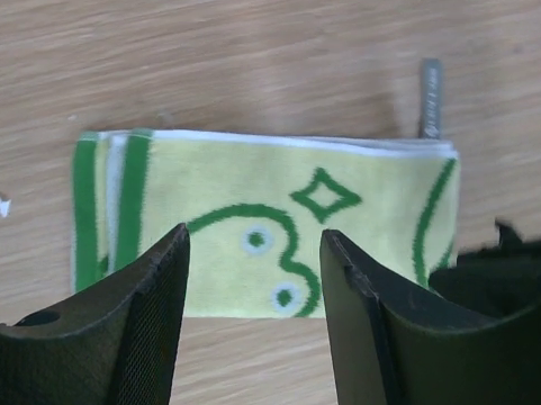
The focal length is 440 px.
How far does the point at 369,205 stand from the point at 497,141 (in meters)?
0.111

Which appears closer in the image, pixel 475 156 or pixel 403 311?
pixel 403 311

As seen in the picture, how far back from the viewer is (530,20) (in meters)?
0.308

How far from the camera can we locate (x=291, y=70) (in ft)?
0.961

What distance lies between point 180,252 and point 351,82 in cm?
21.1

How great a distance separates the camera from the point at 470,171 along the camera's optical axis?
1.052 feet

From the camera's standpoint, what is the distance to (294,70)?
0.961 feet

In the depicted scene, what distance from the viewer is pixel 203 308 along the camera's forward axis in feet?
0.982

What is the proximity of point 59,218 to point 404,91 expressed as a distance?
0.249m

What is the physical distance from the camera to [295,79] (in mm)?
294

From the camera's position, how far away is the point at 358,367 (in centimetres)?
9.7

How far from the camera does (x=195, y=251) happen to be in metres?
0.288

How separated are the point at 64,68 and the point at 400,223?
244mm

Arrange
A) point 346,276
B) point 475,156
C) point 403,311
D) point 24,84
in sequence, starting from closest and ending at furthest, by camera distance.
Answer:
point 403,311 < point 346,276 < point 24,84 < point 475,156

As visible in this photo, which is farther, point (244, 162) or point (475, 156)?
point (475, 156)

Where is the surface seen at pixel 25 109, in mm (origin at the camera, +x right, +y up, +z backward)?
(-156, 59, -276)

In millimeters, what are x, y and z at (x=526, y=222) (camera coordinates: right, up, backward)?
(194, -15, -333)

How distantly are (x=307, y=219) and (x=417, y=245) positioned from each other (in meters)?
0.080

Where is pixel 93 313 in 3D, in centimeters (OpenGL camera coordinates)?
(-3.2, -2.0, -8.0)

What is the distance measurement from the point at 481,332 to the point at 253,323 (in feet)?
0.940

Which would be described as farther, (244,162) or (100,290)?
(244,162)

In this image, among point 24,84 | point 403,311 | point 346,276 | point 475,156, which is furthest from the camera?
point 475,156

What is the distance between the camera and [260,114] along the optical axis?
0.968 ft
